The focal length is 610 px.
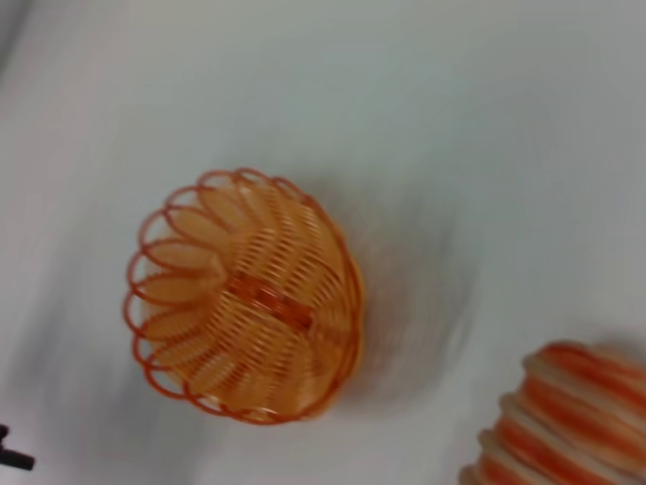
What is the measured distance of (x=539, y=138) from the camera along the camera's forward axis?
1.014ft

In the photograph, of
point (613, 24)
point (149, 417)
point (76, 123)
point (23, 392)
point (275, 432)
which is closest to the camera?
point (613, 24)

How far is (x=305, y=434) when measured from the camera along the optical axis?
34.0 centimetres

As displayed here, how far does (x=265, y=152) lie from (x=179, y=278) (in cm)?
10.4

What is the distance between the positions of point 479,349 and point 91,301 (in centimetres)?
32.7

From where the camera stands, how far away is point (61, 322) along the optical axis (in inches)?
19.95

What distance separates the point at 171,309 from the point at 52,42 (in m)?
0.438

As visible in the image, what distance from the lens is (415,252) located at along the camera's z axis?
0.333 m

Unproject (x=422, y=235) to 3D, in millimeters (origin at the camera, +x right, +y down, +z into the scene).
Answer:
(51, -4, 333)

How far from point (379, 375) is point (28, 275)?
38.1 cm

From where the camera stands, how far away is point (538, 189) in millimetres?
302

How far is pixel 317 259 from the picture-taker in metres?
0.356

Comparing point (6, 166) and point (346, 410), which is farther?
point (6, 166)

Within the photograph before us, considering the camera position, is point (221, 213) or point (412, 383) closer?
point (412, 383)

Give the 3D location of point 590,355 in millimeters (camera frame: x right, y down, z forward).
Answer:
(100, 43, 237)

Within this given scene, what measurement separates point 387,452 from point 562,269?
12.5 cm

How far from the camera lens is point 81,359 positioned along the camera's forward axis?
477mm

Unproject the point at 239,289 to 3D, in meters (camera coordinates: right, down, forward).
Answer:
(-0.057, 0.029, 0.384)

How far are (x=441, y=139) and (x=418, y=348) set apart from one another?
0.116 meters

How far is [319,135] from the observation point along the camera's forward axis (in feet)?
1.305

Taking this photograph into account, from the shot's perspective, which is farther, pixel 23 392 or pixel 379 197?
pixel 23 392

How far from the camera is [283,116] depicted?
0.423 m

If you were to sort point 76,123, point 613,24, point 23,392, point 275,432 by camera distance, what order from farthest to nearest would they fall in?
point 76,123 → point 23,392 → point 275,432 → point 613,24
